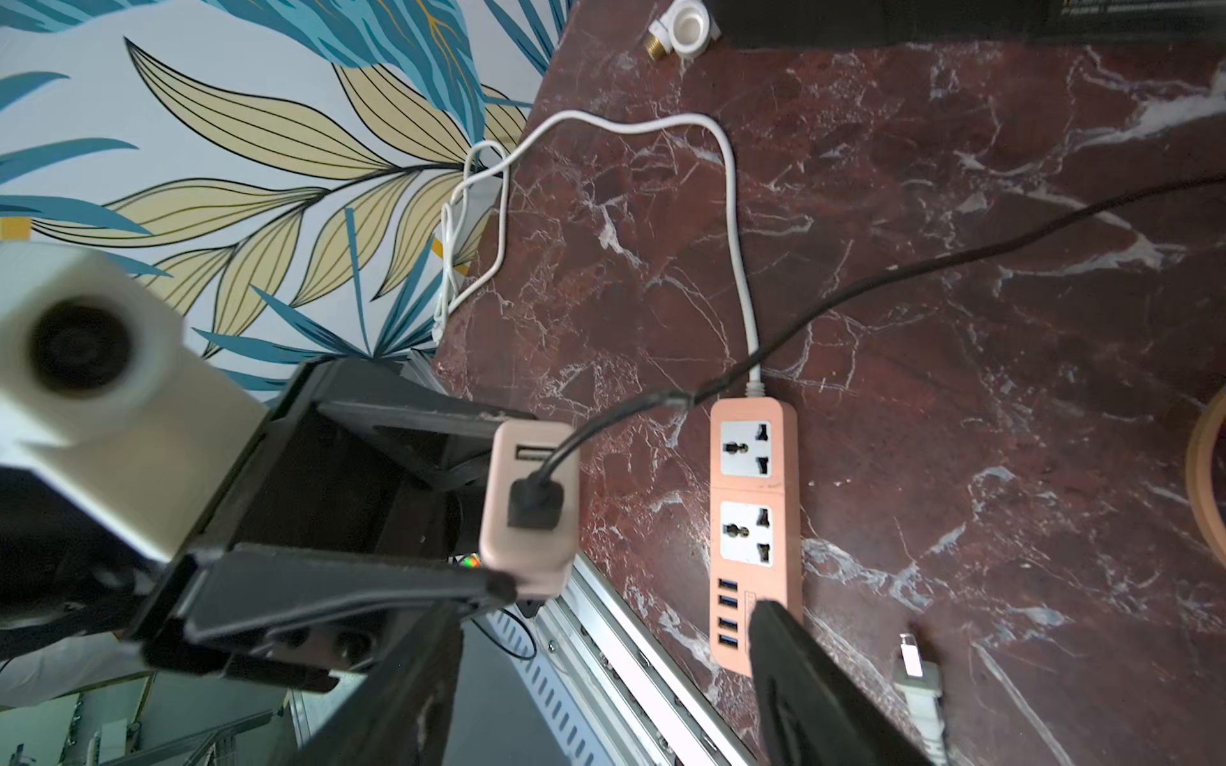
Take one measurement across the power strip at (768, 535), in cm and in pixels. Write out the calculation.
True span: about 5.6 cm
Endpoints: (709, 535), (801, 535)
Span in the image = 801 - 709 = 92 px
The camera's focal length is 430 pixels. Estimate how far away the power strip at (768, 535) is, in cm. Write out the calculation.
Depth = focal length * true span / span in the image = 430 * 5.6 / 92 = 26.2 cm
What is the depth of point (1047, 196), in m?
0.232
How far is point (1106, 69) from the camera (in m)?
0.225
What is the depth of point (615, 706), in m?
0.346
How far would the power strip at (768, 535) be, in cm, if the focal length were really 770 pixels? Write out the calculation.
Depth = focal length * true span / span in the image = 770 * 5.6 / 92 = 46.9 cm
